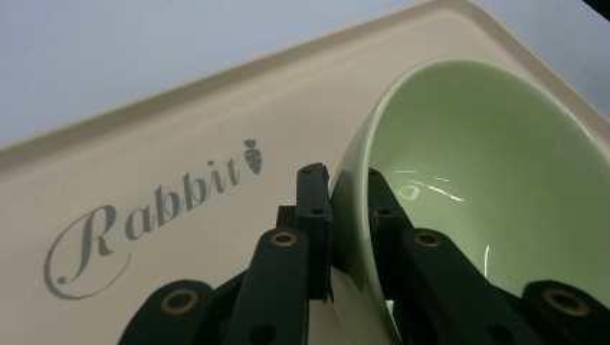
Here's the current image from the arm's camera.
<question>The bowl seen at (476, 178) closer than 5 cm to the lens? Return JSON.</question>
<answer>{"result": false}</answer>
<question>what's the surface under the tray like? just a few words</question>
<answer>a plain, pale bluish surface</answer>
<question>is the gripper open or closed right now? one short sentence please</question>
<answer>it's closed on the rim of the green bowl.</answer>
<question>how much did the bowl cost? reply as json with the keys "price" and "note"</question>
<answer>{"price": null, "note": "can't tell the price from the photo"}</answer>
